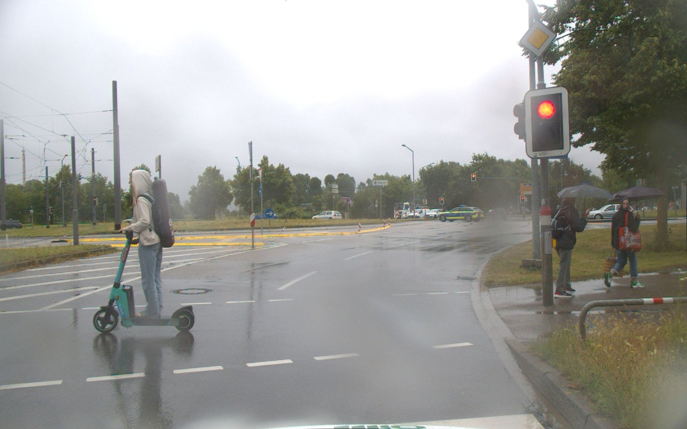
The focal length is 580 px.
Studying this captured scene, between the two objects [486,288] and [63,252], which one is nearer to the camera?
[486,288]

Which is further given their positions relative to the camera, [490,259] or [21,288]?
[490,259]

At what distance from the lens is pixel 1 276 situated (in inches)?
489

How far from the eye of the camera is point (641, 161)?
26.2 m

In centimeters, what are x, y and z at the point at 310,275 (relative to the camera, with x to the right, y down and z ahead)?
(-87, 136, 1280)

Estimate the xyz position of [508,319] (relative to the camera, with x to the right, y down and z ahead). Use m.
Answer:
(2.24, 1.44, 8.09)

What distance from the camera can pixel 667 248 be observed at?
58.3 feet

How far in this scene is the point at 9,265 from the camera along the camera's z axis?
13438 mm

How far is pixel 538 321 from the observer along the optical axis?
25.2 feet

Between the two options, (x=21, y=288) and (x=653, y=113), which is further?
(x=653, y=113)

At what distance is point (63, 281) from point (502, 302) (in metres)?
8.57

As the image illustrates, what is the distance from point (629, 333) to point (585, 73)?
41.8ft

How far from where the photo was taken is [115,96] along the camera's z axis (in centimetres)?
3474

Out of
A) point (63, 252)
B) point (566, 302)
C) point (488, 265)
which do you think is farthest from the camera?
point (63, 252)

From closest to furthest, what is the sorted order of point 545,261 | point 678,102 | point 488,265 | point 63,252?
point 545,261, point 488,265, point 678,102, point 63,252

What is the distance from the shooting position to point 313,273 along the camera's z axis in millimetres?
13144

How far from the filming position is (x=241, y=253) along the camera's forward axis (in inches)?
722

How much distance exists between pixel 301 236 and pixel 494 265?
15.7m

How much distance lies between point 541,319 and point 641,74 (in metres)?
10.3

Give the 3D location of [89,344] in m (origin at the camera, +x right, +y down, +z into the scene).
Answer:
(-2.98, 1.46, 6.62)

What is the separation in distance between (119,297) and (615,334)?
5454 mm

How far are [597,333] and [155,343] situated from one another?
4.86m

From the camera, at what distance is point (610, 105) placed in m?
16.8
